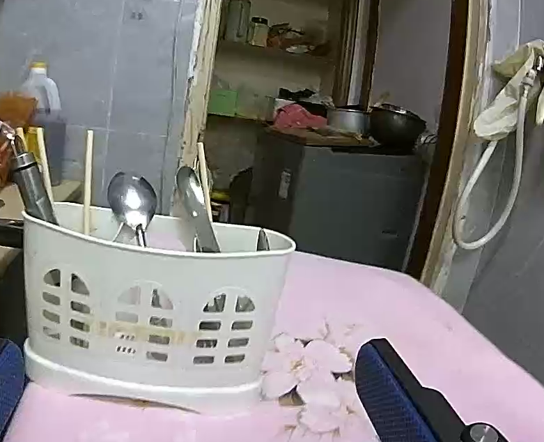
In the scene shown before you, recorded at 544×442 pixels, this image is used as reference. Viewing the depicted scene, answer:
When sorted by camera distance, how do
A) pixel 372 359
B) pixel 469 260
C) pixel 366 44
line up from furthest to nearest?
pixel 366 44 → pixel 469 260 → pixel 372 359

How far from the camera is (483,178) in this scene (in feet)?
3.510

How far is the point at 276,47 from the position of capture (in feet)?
6.969

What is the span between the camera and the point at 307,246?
1.428 meters

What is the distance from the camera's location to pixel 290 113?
2002mm

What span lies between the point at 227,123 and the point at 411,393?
217.8 cm

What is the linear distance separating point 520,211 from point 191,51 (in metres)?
0.899

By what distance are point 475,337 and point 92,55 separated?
861 millimetres

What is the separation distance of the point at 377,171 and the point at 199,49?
79.1 centimetres

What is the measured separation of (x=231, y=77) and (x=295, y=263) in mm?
1777

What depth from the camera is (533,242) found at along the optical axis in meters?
0.933

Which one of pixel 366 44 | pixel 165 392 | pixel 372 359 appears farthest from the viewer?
pixel 366 44

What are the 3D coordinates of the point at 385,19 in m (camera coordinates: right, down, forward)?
(0.587, -0.955, 1.869)

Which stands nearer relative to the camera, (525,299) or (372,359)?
(372,359)

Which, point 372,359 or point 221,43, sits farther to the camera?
point 221,43

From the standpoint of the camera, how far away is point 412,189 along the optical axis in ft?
4.916

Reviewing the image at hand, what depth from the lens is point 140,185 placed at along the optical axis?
1.082 ft

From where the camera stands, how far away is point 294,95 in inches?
85.09

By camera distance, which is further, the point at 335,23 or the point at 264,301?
the point at 335,23

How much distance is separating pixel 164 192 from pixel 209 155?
129.9 cm

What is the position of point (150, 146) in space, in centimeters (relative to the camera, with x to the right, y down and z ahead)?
(-25.9, -16.1, 88.8)

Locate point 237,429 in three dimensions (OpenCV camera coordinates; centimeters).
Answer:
(-2.0, 14.6, 27.7)

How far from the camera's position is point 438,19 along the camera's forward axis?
1414 millimetres
